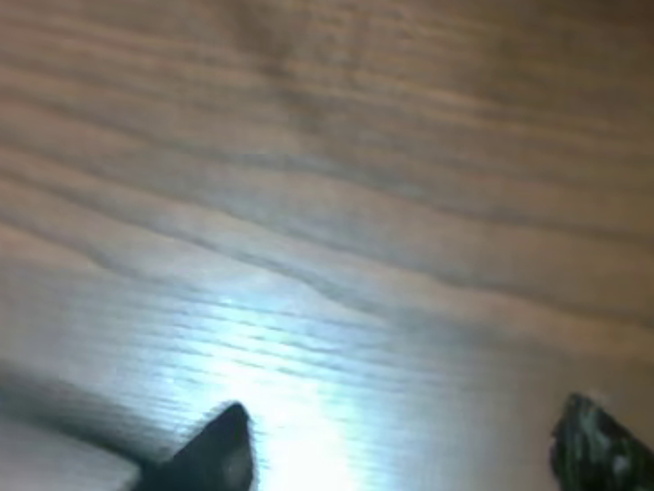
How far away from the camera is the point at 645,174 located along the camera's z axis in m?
0.193

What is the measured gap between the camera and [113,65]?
0.213 m

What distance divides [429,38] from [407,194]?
0.054m

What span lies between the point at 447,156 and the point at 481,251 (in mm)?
37

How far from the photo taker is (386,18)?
0.639 feet

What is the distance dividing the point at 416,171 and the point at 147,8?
0.353ft

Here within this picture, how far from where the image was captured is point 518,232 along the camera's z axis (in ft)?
0.669

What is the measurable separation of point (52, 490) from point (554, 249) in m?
0.228

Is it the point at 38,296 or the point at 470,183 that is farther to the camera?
the point at 38,296

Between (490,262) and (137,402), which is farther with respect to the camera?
(137,402)

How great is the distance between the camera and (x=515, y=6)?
18.7cm

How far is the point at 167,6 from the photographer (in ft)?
0.673

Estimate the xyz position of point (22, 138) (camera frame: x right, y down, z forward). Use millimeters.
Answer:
(-109, -39, 224)

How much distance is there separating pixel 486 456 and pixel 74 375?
6.59 inches

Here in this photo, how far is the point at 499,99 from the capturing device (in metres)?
0.195

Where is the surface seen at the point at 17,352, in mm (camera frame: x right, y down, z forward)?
(-121, 42, 245)

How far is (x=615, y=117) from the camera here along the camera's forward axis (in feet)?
0.623

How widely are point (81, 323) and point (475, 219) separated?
157 millimetres

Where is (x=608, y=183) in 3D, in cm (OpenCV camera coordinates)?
(10.0, -2.2, 19.5)

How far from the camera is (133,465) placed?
9.85 inches
